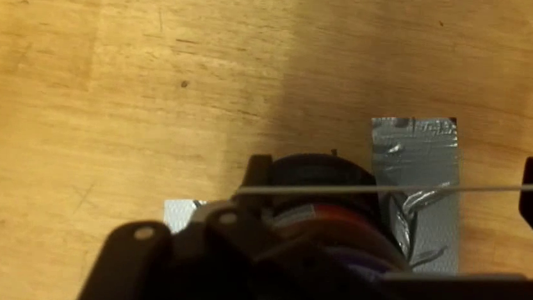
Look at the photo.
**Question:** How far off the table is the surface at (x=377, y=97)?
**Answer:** ~0.0 in

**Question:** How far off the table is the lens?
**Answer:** ~10.5 in

